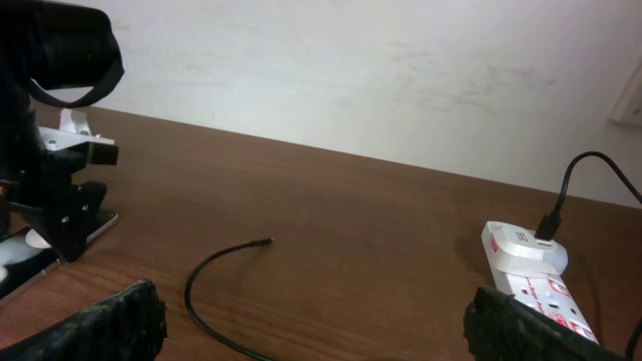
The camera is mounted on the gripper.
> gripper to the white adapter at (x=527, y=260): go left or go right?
Right.
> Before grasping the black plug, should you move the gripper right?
Yes.
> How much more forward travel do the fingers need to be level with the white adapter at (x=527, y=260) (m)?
0.193 m.
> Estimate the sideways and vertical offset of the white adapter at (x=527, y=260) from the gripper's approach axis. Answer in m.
0.210 m right; 0.138 m down.
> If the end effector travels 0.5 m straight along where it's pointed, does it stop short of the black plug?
No.
